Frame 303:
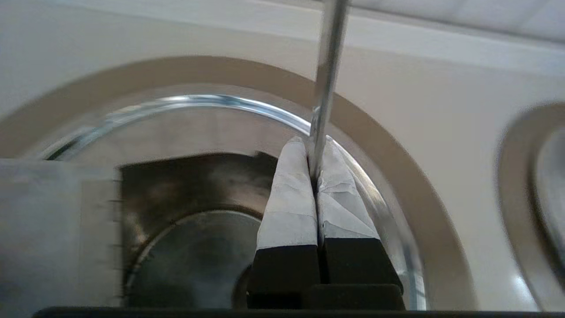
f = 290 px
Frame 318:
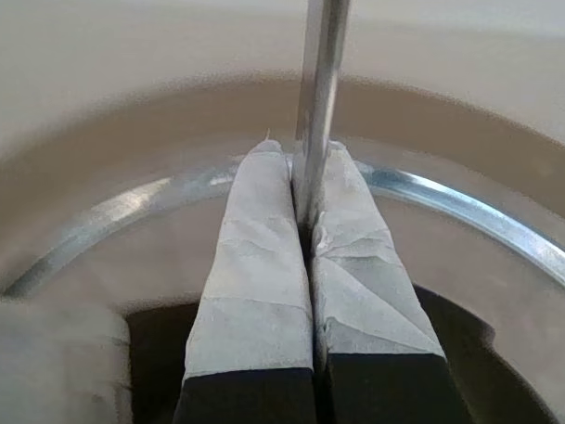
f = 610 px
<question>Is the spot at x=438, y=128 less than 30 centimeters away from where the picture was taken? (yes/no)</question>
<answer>Yes.</answer>
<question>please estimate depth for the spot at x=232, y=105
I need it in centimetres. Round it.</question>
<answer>24 centimeters.</answer>
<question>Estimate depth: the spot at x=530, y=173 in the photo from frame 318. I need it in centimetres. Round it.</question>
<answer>23 centimeters.</answer>
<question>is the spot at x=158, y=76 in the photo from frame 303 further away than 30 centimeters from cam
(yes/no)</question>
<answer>No.</answer>
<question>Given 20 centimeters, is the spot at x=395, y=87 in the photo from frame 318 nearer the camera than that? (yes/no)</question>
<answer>No.</answer>
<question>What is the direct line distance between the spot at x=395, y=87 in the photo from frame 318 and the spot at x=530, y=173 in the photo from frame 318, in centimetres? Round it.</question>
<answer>6 centimeters.</answer>
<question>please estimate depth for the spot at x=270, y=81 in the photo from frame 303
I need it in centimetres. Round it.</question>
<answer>24 centimeters.</answer>
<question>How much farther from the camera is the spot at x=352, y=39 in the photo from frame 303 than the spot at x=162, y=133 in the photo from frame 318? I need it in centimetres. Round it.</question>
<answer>5 centimeters.</answer>
